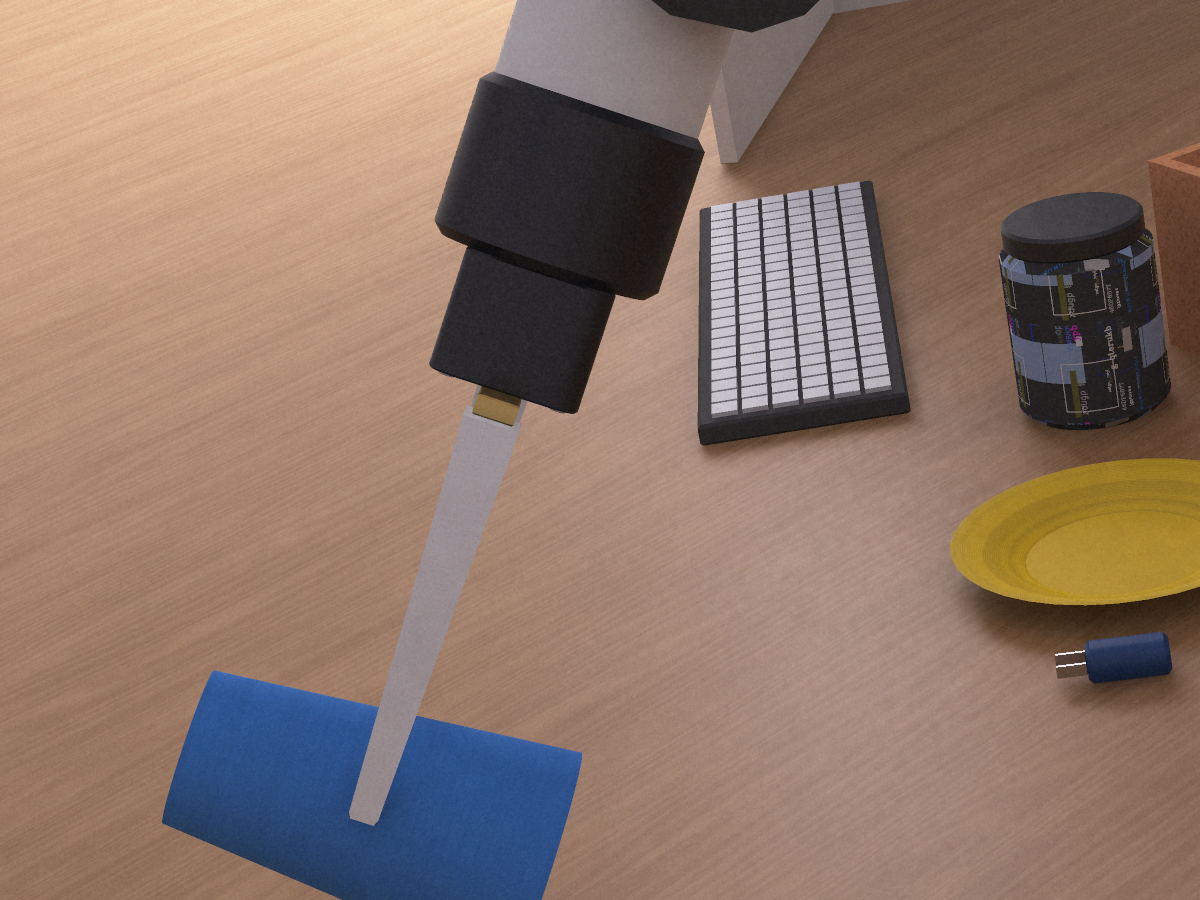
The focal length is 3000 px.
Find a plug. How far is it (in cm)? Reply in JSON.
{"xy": [1118, 658], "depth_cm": 145.1}
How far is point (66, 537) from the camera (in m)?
1.896
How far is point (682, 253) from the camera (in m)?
2.187
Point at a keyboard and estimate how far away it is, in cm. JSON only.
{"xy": [795, 315], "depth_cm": 198.1}
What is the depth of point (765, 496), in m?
1.750
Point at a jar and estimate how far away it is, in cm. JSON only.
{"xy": [1084, 311], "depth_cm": 171.6}
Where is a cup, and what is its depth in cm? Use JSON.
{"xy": [433, 818], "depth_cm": 86.3}
